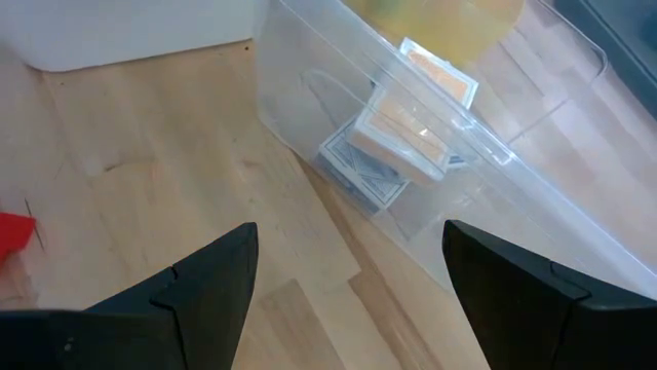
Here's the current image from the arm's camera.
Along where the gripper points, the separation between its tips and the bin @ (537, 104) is 10.1 inches.
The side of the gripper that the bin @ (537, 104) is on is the right.
